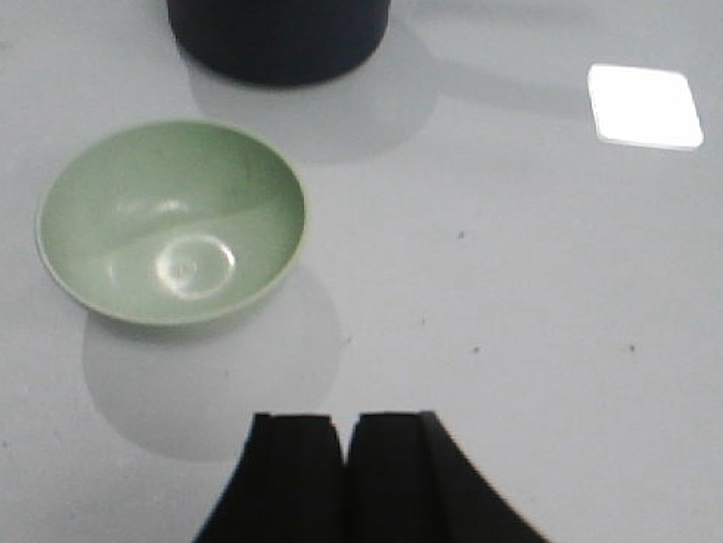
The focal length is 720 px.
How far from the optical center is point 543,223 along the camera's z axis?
464mm

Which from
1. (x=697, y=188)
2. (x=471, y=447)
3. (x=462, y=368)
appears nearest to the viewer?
(x=471, y=447)

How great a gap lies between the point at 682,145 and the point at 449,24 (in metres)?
0.19

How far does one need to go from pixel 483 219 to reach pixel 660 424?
0.15 meters

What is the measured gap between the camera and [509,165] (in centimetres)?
48.9

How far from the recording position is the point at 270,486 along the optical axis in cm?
9.1

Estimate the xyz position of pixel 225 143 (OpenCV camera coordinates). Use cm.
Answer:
(-7.8, -7.3, 41.5)

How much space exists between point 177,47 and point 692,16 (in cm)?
41.0

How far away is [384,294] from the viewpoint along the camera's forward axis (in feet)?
1.39

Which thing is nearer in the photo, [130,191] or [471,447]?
[471,447]

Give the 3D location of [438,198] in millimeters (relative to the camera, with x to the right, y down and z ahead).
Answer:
(49, -47, 467)

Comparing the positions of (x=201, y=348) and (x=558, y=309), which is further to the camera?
(x=558, y=309)

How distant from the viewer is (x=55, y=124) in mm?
468

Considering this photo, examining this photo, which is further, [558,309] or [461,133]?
[461,133]

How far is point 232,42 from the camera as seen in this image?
476mm

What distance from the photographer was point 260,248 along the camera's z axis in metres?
0.43

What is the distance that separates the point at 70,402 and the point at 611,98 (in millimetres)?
418

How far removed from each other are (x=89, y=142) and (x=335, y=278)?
0.612ft

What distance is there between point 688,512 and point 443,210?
21.4cm

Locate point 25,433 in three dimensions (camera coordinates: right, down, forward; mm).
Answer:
(-165, 80, 354)

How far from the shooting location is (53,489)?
34.1 cm

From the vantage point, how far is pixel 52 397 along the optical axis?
1.199 feet

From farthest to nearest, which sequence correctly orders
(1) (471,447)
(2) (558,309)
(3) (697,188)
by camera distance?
(3) (697,188) > (2) (558,309) > (1) (471,447)
